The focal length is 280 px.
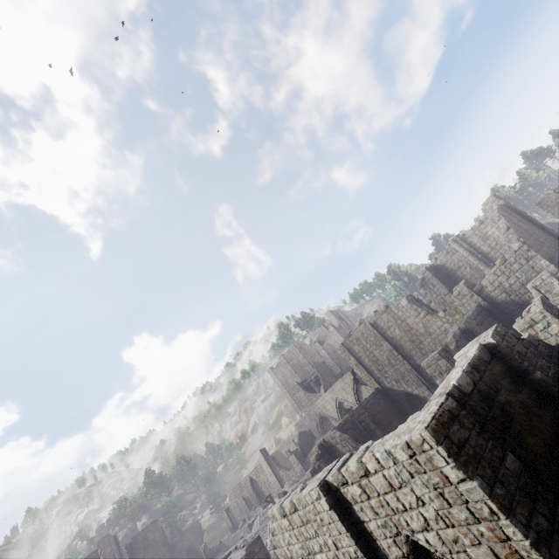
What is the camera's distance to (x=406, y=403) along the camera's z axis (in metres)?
29.1

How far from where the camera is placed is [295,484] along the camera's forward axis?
3859 centimetres

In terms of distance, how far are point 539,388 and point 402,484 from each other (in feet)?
15.8

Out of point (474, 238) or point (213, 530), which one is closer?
point (474, 238)

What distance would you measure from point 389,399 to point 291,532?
22061mm

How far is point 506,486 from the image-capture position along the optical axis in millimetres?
5082

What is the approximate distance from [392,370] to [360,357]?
149 inches

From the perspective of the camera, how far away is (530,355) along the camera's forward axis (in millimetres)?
8398

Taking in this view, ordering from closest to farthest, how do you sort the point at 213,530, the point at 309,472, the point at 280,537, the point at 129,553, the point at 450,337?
the point at 280,537
the point at 450,337
the point at 309,472
the point at 129,553
the point at 213,530

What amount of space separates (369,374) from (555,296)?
19.5 m

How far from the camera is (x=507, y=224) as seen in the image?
22109 millimetres

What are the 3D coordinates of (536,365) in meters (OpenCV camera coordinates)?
(7.46, 2.49, 8.10)

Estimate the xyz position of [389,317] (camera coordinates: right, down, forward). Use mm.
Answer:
(11075, 3808, 28016)

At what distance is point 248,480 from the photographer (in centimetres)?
4500

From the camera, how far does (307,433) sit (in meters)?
44.9

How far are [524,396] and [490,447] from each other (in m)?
2.90

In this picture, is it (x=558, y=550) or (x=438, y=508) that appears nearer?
(x=558, y=550)

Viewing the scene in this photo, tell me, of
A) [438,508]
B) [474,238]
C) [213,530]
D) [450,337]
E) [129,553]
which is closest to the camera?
[438,508]

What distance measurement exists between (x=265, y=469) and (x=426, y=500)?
44187 mm

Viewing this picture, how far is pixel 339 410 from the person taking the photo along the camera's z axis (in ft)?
117

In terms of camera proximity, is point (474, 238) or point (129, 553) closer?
point (474, 238)

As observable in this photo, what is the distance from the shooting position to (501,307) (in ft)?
69.1

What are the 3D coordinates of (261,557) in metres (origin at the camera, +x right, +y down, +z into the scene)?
(-1.20, 18.57, 18.66)
